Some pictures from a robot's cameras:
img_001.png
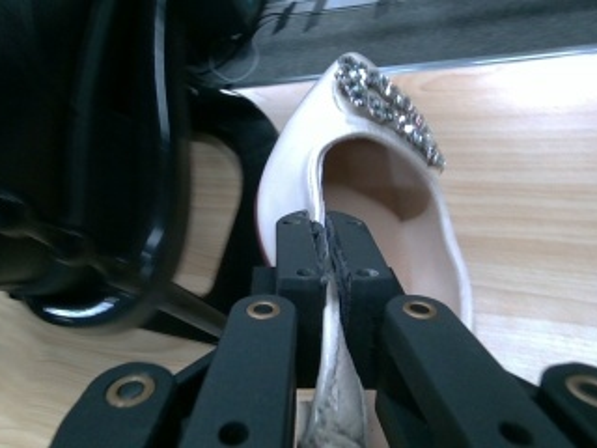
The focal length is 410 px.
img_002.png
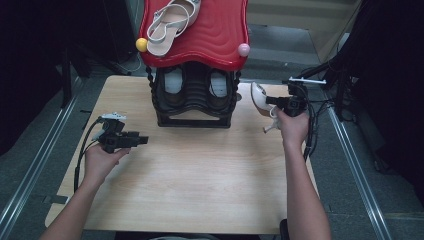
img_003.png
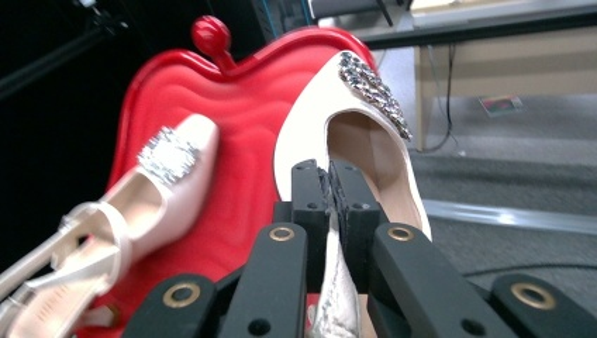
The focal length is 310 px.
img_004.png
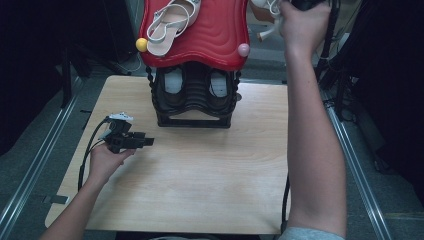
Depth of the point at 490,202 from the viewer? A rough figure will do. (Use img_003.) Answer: approximately 1.32 m
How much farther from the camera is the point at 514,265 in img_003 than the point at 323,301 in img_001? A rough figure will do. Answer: 1.03 m
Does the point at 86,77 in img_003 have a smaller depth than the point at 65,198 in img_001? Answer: no
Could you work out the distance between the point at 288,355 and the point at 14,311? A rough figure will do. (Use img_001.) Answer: approximately 0.42 m
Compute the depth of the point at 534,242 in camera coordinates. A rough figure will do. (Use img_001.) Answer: approximately 0.24 m
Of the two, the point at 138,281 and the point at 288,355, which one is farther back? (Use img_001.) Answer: the point at 138,281
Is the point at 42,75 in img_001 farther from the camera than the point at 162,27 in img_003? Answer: no
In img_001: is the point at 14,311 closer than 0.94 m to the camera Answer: yes
